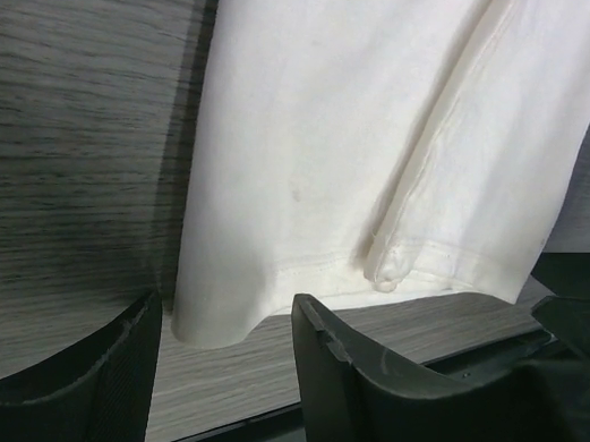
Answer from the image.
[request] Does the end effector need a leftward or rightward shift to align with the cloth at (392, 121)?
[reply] right
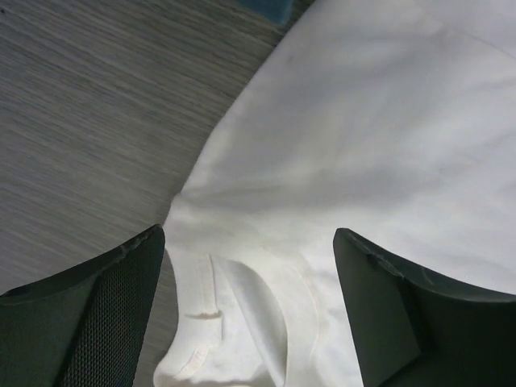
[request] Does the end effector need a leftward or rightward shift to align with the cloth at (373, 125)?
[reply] right
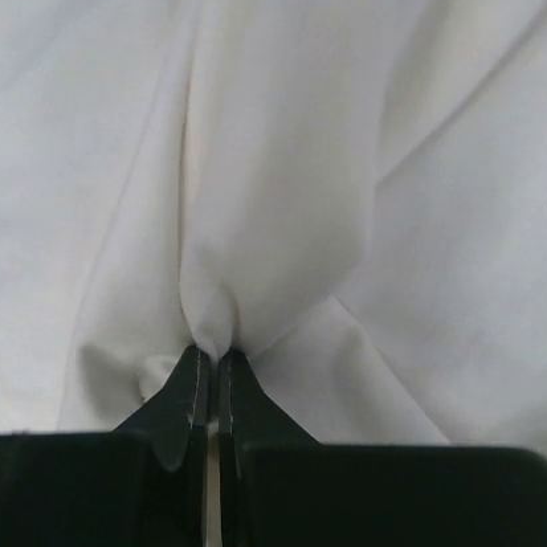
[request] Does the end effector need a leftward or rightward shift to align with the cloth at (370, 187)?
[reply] right
